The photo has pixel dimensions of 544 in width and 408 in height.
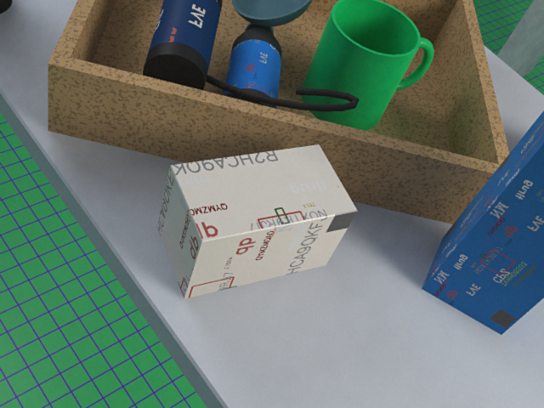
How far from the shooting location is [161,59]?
0.530 metres

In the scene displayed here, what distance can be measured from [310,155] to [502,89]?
0.381 metres

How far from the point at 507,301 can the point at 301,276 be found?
0.546 feet

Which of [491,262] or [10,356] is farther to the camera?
[10,356]

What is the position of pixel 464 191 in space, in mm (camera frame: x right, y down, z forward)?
(173, -11, 578)

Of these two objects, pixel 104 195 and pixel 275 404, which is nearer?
pixel 275 404

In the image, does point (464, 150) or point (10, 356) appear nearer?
point (464, 150)

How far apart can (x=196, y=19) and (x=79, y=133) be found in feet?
0.460

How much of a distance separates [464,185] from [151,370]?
72.6 centimetres

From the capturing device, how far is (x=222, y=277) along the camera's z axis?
19.07 inches

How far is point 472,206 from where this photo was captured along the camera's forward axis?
1.768 feet

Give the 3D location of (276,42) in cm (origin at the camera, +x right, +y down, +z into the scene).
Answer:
(0.5, -15.9, 63.8)

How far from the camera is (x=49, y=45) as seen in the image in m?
0.622

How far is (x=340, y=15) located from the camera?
636 millimetres

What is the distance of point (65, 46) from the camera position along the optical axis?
1.695ft

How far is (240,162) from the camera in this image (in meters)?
0.484

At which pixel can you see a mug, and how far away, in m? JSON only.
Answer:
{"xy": [363, 64], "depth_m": 0.589}

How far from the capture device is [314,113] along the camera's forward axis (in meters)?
0.652
